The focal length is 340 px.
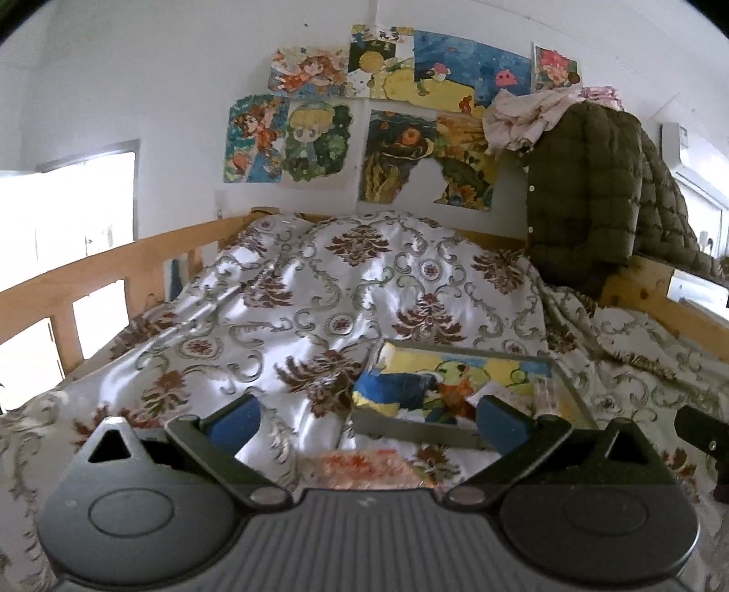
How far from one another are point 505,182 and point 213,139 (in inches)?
47.25

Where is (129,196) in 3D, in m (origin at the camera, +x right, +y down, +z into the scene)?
(-1.111, -0.555, 1.201)

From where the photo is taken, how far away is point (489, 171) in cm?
119.8

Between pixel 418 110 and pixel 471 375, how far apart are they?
104.2 cm

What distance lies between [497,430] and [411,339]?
607 millimetres

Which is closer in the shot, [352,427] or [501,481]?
[501,481]

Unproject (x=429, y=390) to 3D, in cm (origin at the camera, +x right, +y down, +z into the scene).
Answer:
(9.9, 12.1, 53.9)

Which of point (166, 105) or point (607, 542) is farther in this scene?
point (166, 105)

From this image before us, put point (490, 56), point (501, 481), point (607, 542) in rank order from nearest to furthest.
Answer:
point (607, 542) < point (501, 481) < point (490, 56)

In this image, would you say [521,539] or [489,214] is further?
[489,214]

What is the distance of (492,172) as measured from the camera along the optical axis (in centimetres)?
119.8

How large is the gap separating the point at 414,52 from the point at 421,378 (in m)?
1.240

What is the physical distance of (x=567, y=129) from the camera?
79.7 cm

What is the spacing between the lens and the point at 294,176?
1.208 meters

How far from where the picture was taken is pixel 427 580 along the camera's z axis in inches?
1.52

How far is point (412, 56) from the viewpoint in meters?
1.033

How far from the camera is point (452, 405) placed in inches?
18.13

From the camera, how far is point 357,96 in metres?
1.096

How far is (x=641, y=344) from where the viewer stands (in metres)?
0.549

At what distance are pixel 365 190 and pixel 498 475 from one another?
4.190 ft

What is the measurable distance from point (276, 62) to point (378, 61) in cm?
40.6

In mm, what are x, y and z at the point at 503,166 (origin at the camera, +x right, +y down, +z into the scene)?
(539, -602, 1187)

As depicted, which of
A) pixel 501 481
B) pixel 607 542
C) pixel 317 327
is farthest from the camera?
pixel 317 327
